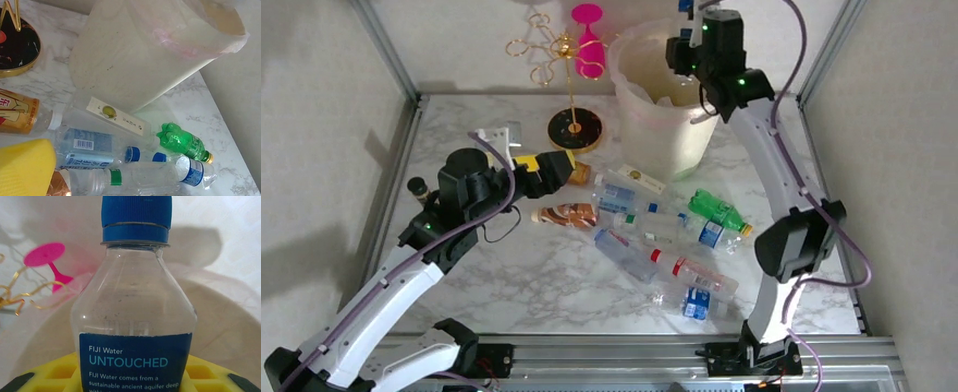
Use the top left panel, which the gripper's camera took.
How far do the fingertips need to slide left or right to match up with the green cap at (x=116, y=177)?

8.1 cm left, approximately.

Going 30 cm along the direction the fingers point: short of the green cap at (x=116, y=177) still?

No

